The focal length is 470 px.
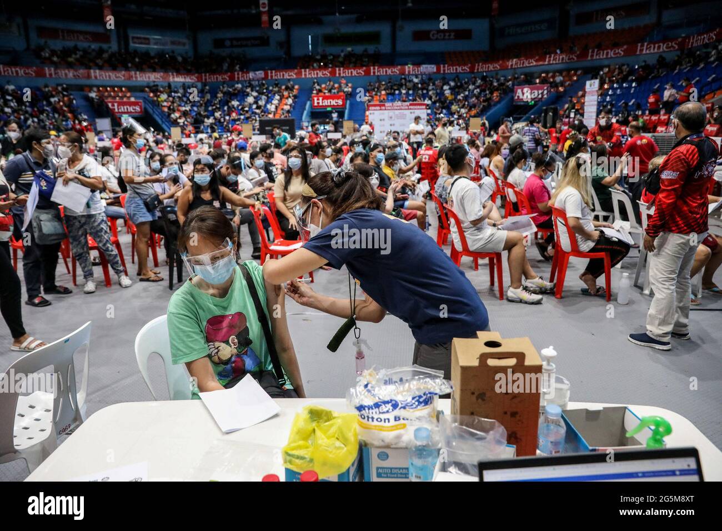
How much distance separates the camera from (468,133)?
43.6 feet

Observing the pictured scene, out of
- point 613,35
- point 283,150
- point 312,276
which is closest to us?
point 312,276

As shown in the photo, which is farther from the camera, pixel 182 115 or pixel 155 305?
pixel 182 115

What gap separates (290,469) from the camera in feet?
3.40

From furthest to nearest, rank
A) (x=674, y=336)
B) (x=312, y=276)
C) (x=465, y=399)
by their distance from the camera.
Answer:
(x=312, y=276) > (x=674, y=336) > (x=465, y=399)

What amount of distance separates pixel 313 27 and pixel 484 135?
1698 cm

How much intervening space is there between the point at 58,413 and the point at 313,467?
1.49 meters

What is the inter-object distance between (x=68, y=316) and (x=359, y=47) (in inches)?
1074

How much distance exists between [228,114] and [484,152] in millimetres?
19907

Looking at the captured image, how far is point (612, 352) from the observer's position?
3270 millimetres

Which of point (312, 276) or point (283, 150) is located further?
point (283, 150)

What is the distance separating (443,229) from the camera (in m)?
5.77

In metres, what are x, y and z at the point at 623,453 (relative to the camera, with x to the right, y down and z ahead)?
(0.48, 0.34, 0.85)

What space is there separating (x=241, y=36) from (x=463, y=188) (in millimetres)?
28624

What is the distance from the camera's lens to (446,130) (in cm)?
1270

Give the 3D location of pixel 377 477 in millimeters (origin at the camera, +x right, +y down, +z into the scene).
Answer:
(38, 496, 1098)

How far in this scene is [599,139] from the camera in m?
8.04

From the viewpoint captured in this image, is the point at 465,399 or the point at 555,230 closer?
the point at 465,399

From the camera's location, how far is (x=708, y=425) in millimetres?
2447

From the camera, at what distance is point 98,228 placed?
4637 mm

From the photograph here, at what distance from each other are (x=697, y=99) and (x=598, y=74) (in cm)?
686

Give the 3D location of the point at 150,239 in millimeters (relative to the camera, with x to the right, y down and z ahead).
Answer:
(-2551, -319, 5695)
